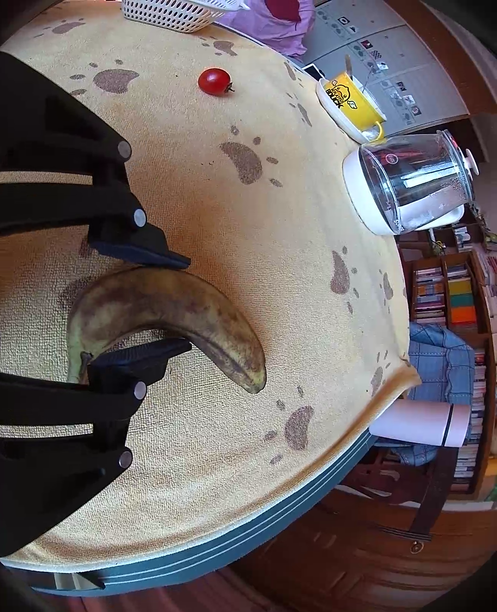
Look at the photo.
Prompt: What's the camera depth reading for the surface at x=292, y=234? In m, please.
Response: 0.193

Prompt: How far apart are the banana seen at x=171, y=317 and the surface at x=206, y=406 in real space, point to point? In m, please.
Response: 0.066

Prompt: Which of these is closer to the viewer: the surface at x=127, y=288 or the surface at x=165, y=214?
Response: surface at x=127, y=288

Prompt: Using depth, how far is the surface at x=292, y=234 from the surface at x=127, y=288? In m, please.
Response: 0.146

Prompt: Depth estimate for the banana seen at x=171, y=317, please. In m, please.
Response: 0.103

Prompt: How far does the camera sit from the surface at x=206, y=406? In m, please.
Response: 0.134

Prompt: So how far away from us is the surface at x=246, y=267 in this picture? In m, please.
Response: 0.161

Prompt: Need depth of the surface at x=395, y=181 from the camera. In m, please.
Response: 0.236

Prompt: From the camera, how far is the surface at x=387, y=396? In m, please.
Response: 0.275

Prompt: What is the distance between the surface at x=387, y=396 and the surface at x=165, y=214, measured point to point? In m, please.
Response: 0.346

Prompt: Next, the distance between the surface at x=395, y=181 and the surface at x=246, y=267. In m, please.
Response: 0.256

